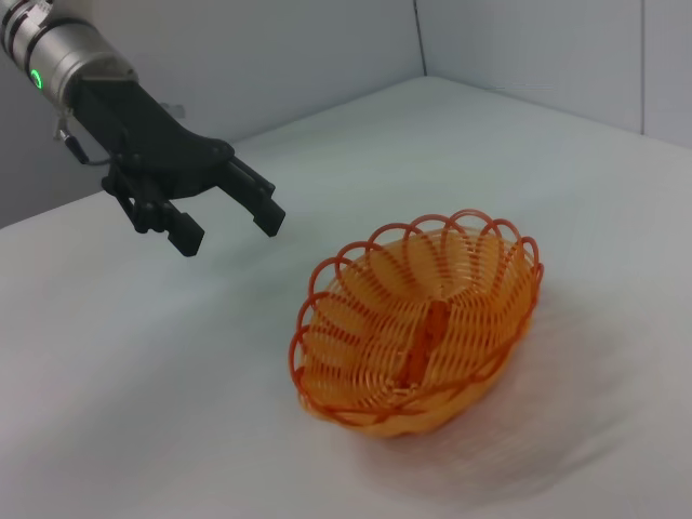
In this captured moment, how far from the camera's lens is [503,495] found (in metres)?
0.297

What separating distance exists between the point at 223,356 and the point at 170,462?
9.1 cm

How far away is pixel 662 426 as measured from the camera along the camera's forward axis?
1.013 ft

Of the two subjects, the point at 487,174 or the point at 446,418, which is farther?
the point at 487,174

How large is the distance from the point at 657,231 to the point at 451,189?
0.603 ft

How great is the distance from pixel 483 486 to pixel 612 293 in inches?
6.37

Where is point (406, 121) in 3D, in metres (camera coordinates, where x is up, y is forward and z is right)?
(0.162, 0.761, 0.061)

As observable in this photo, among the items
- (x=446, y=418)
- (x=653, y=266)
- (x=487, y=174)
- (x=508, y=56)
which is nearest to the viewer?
(x=446, y=418)

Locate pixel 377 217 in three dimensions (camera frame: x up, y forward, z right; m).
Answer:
(0.037, 0.566, 0.021)

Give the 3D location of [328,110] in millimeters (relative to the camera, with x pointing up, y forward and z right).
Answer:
(201, 876, -34)

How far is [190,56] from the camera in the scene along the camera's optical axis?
0.791 m

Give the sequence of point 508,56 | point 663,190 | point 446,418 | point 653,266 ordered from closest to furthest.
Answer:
point 446,418 → point 653,266 → point 663,190 → point 508,56

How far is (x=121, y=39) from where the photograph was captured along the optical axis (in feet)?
2.476

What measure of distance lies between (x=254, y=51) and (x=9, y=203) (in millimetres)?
366

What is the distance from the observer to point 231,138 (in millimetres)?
851

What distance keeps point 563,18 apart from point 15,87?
0.621 meters

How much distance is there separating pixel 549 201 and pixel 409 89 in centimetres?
40.4

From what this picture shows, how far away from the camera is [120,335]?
0.497 metres

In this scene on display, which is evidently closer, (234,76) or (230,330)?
(230,330)

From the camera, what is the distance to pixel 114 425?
40.6 centimetres

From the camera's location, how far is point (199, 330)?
47.7cm

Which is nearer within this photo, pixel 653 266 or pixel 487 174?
pixel 653 266

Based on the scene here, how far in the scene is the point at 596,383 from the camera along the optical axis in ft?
1.120
